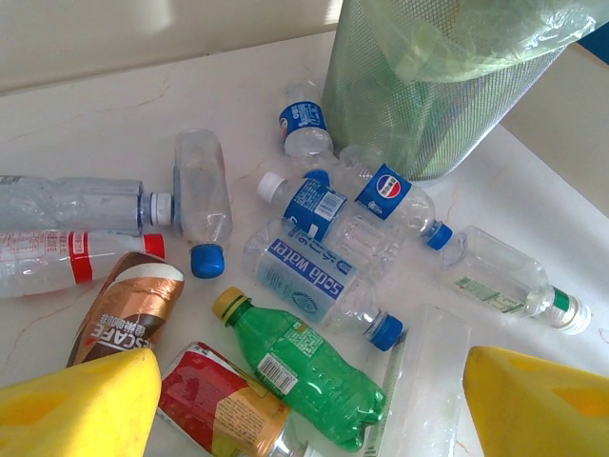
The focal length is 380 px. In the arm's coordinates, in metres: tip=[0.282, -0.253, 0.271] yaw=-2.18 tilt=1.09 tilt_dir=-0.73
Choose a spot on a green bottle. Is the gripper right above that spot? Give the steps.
Green bottle: pixel (297, 364)
Going straight down, the gripper lands at: (246, 447)
Error right in the picture ≈ 0.034 m
Error up in the picture ≈ 0.055 m
Picture right, in the arm's axes = (cos(yaw), sin(yaw)) = (cos(-2.18), sin(-2.18)) = (-0.572, -0.820)
Picture up, in the arm's axes = (-sin(yaw), cos(yaw)) = (0.820, -0.572)
Move = error right × picture right + error up × picture up = 0.034 × (-0.572, -0.820) + 0.055 × (0.820, -0.572) = (0.026, -0.059) m
Target = tip + move = (0.282, -0.253) + (0.026, -0.059) = (0.308, -0.312) m
Distance to move = √(0.026² + (-0.059)²) = 0.064 m
Lined up (within 0.02 m)? 0.064 ≥ 0.02, so no
